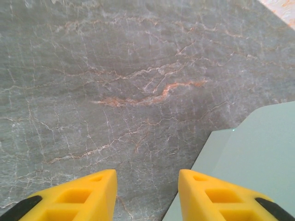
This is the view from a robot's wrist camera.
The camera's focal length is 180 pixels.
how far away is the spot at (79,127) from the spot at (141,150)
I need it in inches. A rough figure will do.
I get 3in.
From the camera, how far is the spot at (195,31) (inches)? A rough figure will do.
Somewhere near 11in.
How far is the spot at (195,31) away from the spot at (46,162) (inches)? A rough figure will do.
About 11in, straight-line.
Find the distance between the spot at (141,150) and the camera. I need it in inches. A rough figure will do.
Its depth is about 8in.
